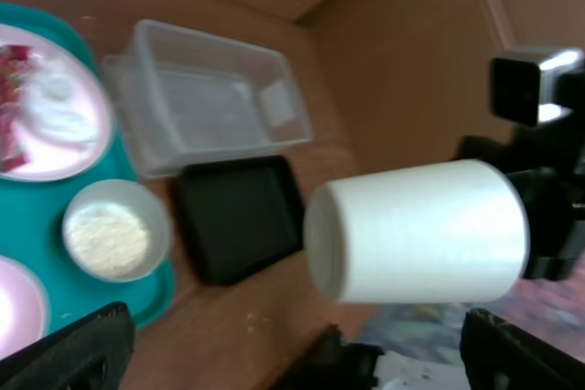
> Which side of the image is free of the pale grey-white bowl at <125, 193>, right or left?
Right
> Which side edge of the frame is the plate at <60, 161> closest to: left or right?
Left
